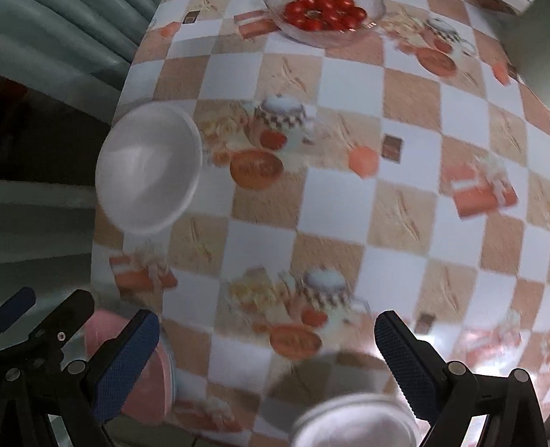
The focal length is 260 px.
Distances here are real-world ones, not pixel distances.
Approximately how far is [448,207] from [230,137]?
9.00 inches

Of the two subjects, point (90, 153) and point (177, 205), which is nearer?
point (177, 205)

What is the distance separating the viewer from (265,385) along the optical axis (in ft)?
0.812

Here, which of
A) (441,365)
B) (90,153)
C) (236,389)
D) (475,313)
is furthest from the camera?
(90,153)

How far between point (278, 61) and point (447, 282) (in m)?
0.288

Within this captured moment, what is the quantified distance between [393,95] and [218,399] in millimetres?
390

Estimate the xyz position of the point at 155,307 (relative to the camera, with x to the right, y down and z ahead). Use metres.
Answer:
(-0.139, 0.097, 0.270)

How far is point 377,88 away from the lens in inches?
8.95

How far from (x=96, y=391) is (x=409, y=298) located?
252 mm

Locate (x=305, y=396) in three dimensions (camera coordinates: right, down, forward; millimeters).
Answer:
(34, 188, 240)

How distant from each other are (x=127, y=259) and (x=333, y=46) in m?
0.334

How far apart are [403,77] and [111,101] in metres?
0.738

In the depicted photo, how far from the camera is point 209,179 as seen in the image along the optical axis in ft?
0.845

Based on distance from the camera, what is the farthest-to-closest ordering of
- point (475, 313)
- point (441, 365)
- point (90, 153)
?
1. point (90, 153)
2. point (475, 313)
3. point (441, 365)

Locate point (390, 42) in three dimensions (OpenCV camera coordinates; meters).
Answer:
(0.131, -0.206, 0.223)

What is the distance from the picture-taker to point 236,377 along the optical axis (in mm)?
253

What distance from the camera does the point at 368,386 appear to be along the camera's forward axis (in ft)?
0.745

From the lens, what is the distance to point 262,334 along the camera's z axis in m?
0.248

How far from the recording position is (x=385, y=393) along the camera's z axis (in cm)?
22.3

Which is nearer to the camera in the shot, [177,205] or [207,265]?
[177,205]

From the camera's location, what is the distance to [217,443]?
25.6 cm

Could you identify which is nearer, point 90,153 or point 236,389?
point 236,389

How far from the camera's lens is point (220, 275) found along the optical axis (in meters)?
0.256
